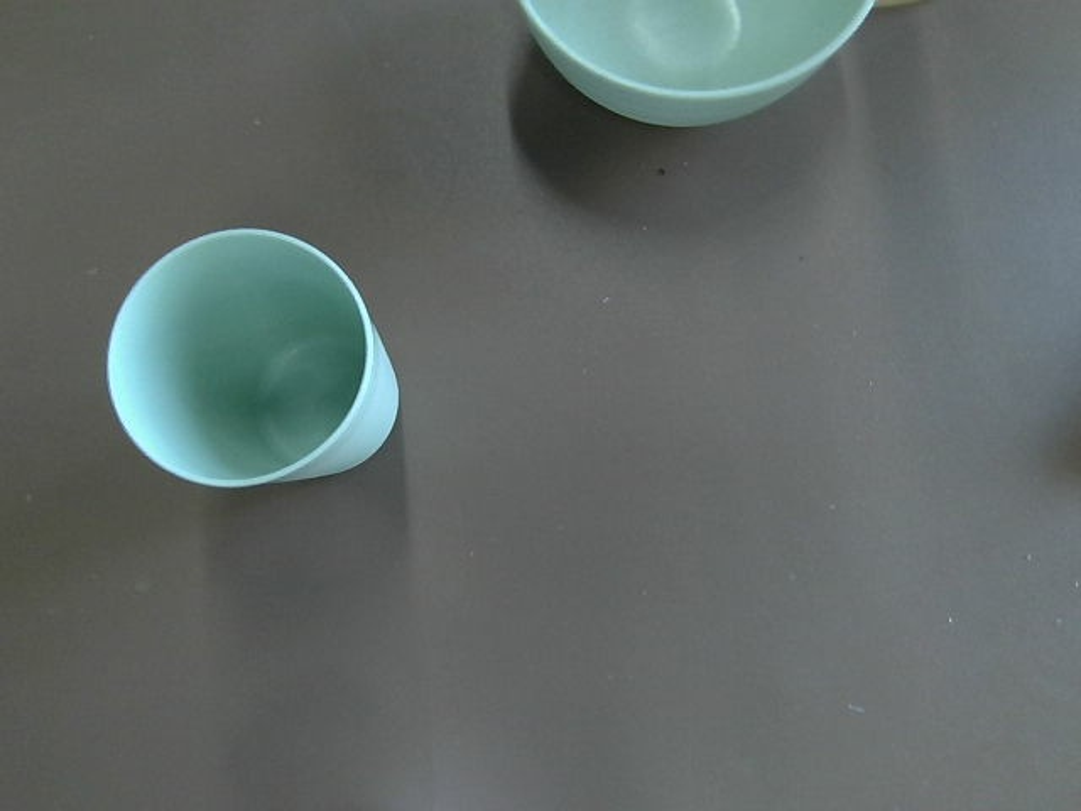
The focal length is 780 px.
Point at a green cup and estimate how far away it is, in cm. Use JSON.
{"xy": [254, 375], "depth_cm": 29.8}
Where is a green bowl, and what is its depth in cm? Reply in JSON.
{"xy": [673, 63], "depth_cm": 31.6}
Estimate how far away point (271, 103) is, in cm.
32.8
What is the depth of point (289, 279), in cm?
25.6
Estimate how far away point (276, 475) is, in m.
0.216
